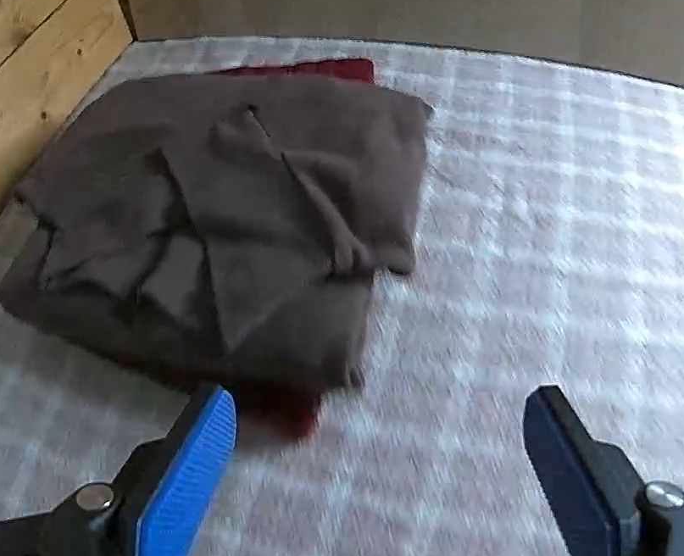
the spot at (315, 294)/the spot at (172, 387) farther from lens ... spot at (172, 387)
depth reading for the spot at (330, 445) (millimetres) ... 268
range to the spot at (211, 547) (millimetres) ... 246
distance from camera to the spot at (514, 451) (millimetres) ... 247
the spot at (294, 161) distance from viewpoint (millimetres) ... 296
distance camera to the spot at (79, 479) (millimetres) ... 273
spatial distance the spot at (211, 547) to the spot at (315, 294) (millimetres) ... 148
